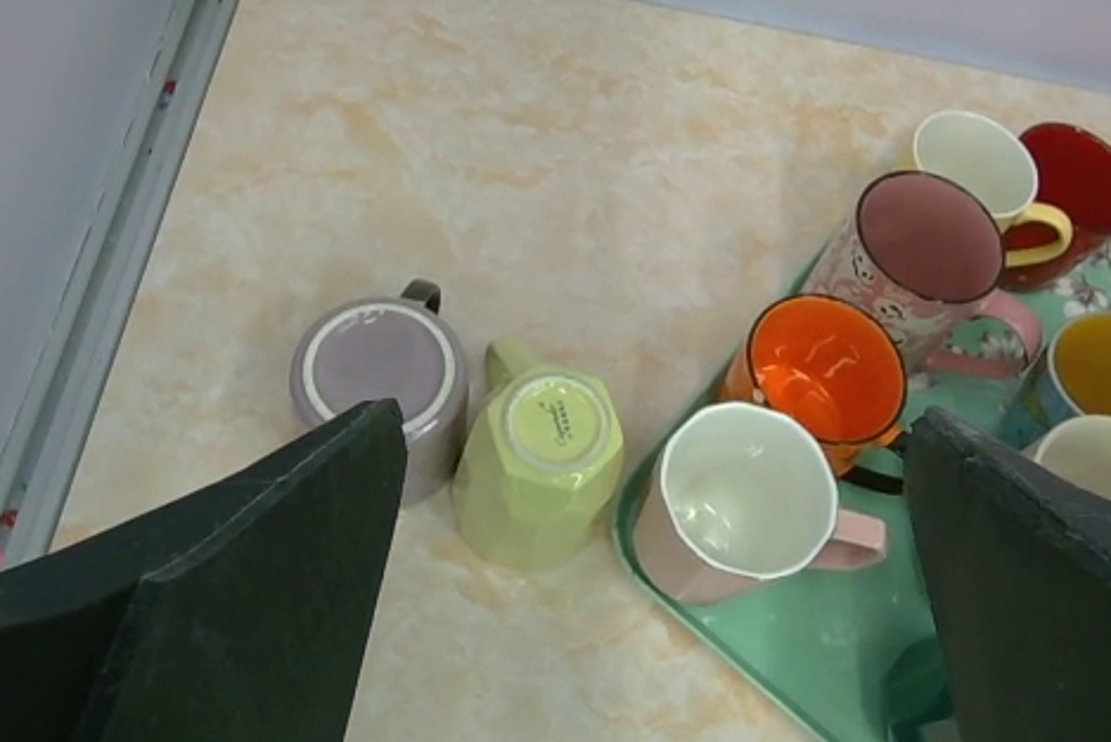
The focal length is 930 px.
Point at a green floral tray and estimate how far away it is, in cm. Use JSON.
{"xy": [823, 641], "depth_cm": 50.7}
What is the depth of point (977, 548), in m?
0.11
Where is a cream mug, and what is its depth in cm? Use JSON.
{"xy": [965, 145], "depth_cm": 58.0}
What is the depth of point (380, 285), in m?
0.56
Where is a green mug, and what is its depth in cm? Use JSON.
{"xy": [543, 458], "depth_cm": 41.0}
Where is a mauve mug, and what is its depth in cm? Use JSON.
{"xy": [380, 347], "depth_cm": 44.6}
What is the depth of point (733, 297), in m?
0.60
